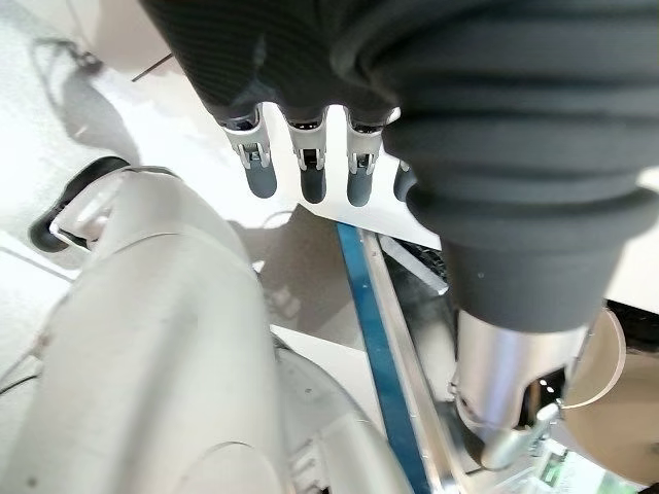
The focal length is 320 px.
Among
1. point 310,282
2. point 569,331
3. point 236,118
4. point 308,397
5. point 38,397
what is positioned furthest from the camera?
point 310,282

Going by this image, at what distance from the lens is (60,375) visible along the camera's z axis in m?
0.139

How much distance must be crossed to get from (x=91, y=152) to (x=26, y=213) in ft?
0.519

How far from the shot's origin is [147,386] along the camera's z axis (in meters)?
0.140

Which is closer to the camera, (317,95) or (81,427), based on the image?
(317,95)

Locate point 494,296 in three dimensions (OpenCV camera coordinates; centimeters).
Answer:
(3.2, 0.6, 6.5)

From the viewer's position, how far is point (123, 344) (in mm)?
148

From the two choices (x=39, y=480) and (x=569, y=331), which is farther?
(x=39, y=480)

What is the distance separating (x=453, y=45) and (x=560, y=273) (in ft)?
0.136

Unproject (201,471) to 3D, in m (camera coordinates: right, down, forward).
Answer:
(-0.055, 0.084, 0.131)

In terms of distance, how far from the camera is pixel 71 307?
0.169m

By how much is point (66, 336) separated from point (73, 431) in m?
0.054

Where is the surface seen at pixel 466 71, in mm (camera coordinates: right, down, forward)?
(18, -27, 45)

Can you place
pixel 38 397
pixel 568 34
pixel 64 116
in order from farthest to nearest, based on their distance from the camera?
pixel 64 116, pixel 38 397, pixel 568 34

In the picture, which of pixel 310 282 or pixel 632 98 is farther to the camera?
pixel 310 282

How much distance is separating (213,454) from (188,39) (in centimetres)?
14.8

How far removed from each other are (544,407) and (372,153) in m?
0.113

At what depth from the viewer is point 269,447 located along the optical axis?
0.161m

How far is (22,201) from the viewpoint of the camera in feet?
1.820

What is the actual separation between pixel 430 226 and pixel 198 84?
72 millimetres

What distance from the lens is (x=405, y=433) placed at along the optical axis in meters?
0.399

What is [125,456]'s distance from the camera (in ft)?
0.393

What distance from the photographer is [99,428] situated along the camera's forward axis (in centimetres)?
12.2
